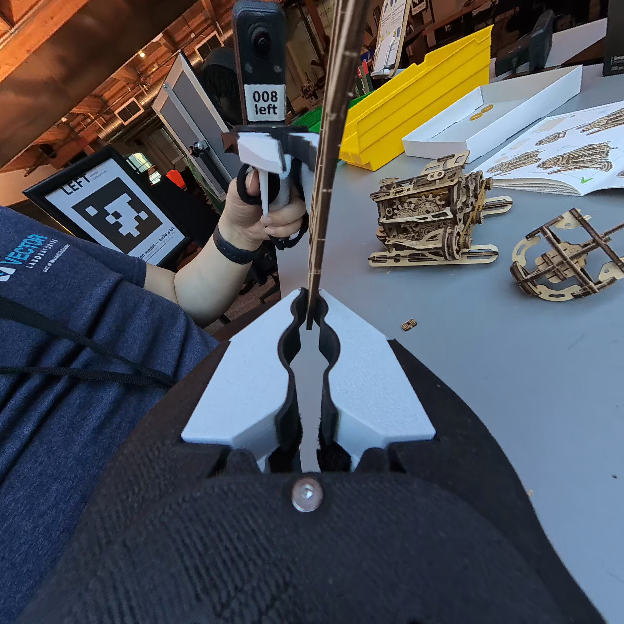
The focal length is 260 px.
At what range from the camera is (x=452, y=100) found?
0.517 meters

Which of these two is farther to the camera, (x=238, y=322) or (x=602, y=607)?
(x=238, y=322)

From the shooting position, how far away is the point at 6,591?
148mm

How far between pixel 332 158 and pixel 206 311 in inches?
14.77

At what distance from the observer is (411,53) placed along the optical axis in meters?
3.537

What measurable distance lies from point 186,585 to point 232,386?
0.042 metres

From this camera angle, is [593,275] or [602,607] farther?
[593,275]

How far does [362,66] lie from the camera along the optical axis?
0.974 meters

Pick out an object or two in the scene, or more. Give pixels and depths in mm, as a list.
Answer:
- smaller curved wooden assembly (567, 260): 166 mm
- white tray (489, 111): 471 mm
- open instruction booklet (567, 152): 273 mm
- large geared wooden model (435, 216): 249 mm

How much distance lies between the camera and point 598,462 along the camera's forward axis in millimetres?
130

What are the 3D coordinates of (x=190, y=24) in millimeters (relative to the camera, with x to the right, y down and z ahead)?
(-2136, -5044, 4594)

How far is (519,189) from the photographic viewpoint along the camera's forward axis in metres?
0.293

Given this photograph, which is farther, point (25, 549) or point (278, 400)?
point (25, 549)

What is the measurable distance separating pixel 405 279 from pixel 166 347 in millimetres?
275

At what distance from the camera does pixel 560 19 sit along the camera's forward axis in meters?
1.685

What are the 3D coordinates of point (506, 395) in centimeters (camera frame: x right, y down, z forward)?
(12.5, 5.4, 16.8)

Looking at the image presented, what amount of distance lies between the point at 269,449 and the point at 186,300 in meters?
0.376

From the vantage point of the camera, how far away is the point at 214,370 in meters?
0.083
